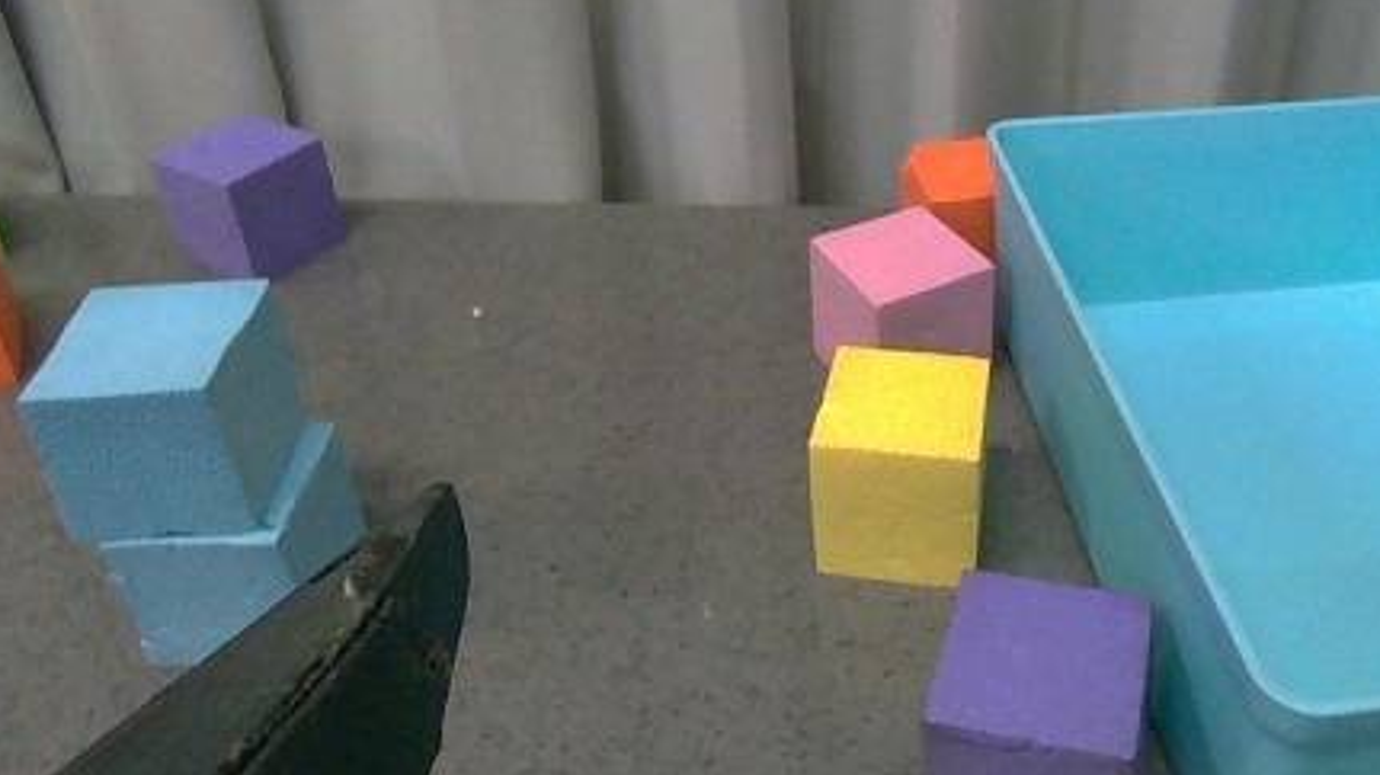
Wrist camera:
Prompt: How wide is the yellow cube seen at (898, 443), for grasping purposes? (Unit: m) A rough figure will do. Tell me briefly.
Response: Roughly 0.06 meters.

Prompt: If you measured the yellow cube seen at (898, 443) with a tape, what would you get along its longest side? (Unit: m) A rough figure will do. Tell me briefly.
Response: It's about 0.08 meters long.

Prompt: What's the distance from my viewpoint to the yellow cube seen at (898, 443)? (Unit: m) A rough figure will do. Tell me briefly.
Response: Around 0.44 meters.

